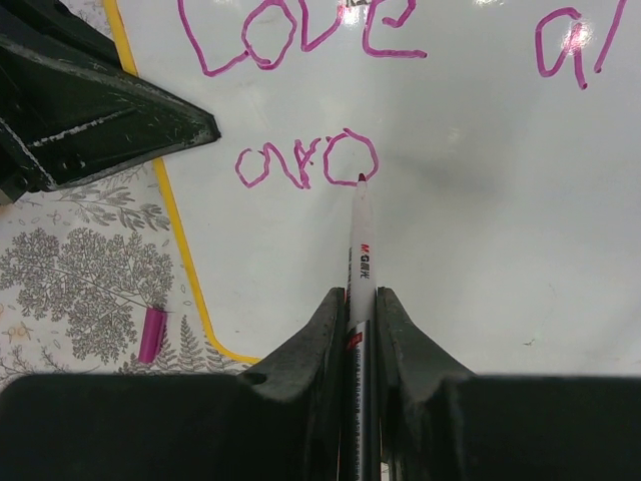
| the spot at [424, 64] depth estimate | 170 mm |
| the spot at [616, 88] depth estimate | 159 mm |
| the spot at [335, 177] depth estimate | 211 mm |
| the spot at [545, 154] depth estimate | 181 mm |
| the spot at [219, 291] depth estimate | 275 mm |
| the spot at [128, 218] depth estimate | 381 mm |
